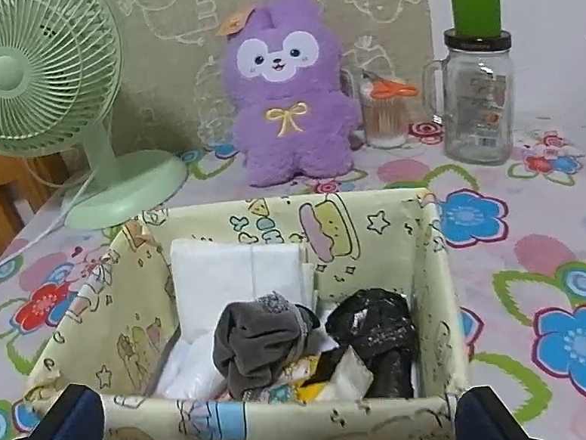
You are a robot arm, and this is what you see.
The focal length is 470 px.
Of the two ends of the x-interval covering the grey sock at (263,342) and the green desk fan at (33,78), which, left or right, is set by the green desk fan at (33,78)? left
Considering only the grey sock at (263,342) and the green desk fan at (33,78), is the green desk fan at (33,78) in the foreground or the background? the background
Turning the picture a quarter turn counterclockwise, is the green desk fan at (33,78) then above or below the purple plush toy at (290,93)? below
